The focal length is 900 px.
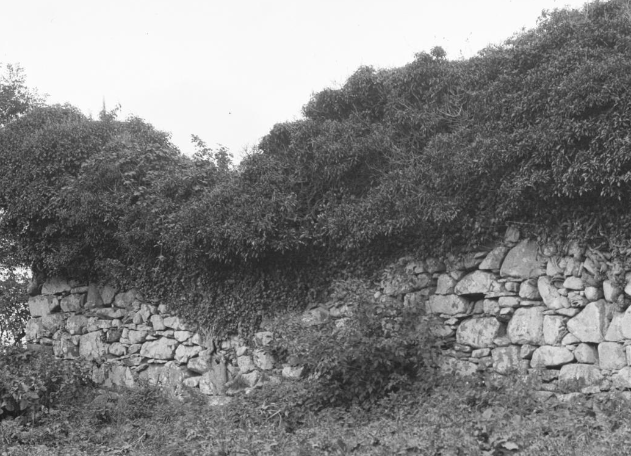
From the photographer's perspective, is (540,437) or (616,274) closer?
(540,437)

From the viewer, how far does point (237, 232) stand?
12.0 metres

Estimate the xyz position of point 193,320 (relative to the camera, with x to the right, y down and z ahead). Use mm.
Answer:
(-1730, 1315, 13204)

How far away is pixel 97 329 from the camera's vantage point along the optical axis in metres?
14.8

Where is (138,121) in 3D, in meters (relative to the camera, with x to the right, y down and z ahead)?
(-2.98, -1.82, 15.52)

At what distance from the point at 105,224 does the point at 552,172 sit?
7.64 m

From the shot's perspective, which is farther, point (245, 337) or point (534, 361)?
point (245, 337)

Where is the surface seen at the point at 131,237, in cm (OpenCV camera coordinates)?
(-273, 13, 1377)

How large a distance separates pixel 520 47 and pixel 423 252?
268cm

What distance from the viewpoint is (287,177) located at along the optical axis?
12.2 m

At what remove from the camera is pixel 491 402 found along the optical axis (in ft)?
30.1

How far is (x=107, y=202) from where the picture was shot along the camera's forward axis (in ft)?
46.4

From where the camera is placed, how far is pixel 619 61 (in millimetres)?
9164

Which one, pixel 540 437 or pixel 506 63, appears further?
pixel 506 63

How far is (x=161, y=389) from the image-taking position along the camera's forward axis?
13207mm

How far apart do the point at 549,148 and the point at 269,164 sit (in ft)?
14.2

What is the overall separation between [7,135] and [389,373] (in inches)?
350

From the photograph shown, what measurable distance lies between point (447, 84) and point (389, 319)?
10.2 ft

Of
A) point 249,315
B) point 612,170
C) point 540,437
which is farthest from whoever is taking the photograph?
point 249,315

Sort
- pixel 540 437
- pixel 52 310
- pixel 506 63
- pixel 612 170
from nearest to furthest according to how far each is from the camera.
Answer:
pixel 540 437
pixel 612 170
pixel 506 63
pixel 52 310

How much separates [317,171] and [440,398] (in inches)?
149

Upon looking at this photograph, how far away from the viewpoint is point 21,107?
18.4 m

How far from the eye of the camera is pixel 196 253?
1275cm
